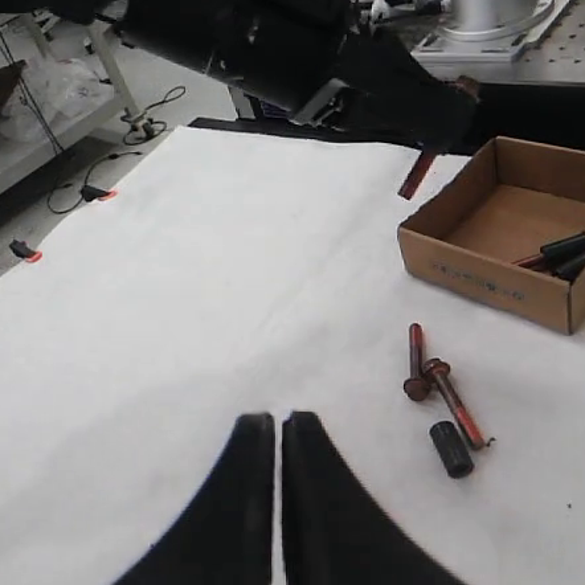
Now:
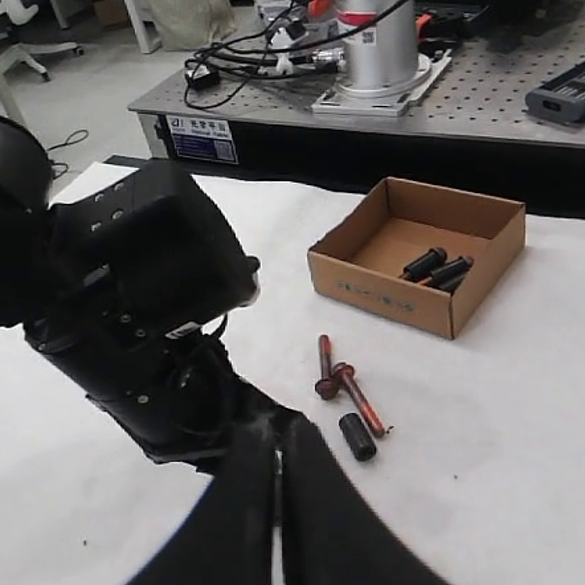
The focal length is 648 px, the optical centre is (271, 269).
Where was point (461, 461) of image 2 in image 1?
[577, 487]
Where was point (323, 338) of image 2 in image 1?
[414, 327]
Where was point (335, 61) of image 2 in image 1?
[438, 0]
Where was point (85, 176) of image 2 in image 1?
[171, 139]
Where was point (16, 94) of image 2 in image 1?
[116, 53]
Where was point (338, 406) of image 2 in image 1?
[429, 412]
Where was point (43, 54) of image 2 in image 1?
hidden
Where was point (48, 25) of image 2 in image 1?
out of view
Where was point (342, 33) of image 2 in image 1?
out of view
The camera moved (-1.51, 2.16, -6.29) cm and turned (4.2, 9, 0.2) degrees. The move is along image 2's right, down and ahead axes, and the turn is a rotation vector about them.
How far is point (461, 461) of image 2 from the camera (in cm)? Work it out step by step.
Same point in image 1: (577, 487)
Lens distortion: small
Without the rotation = (577, 487) rotated by (-4.2, -9, -0.2) degrees = (467, 526)
Shift in y = 526 − 461 = 65 px
Pixels from centre = 526 − 269 = 257 px
Depth = (focal length × move down − pixels from centre × move ahead) ÷ shift = (648 × 2.16 − 257 × (-6.29)) ÷ 65 = (1399.68 − (-1616.53)) ÷ 65 = 3016.21 ÷ 65 = 46.4 cm
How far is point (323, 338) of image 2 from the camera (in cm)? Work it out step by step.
Same point in image 1: (414, 327)
Lens distortion: small
Without the rotation = (414, 327) rotated by (-4.2, -9, -0.2) degrees = (311, 373)
Shift in y = 373 − 338 = 35 px
Pixels from centre = 373 − 269 = 104 px
Depth = (focal length × move down − pixels from centre × move ahead) ÷ shift = (648 × 2.16 − 104 × (-6.29)) ÷ 35 = (1399.68 − (-654.16)) ÷ 35 = 2053.84 ÷ 35 = 58.7 cm
